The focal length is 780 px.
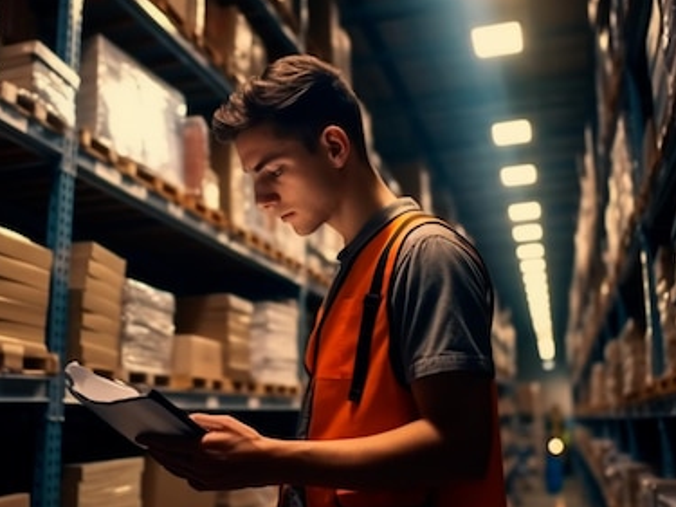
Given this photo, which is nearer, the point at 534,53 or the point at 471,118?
the point at 534,53

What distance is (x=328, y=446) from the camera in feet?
4.95

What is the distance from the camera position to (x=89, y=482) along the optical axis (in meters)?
3.16

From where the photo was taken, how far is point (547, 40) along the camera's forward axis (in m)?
9.53

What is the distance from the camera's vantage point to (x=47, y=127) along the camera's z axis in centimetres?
293

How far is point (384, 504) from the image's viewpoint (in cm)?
156

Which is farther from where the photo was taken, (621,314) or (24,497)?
(621,314)

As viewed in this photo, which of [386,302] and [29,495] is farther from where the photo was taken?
[29,495]

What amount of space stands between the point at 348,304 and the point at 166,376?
7.48 ft

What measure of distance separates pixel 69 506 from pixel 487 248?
18.1m

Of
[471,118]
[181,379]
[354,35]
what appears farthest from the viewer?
[471,118]

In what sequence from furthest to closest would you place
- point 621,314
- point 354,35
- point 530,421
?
point 530,421 → point 354,35 → point 621,314

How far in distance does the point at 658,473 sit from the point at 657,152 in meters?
2.68

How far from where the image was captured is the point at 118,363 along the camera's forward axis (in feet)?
11.3

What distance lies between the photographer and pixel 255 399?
15.6ft

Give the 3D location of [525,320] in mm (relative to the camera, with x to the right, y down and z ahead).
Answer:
(7031, 2541, 30504)

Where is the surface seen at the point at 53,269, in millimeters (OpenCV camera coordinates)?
(-1121, 63, 2990)

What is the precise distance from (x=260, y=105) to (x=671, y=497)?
2.87 meters

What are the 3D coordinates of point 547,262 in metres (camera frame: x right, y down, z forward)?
(5.78, 0.27, 22.60)

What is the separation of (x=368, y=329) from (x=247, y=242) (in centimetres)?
322

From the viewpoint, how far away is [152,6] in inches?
152

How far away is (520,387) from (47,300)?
74.6 ft

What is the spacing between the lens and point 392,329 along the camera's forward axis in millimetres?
1628
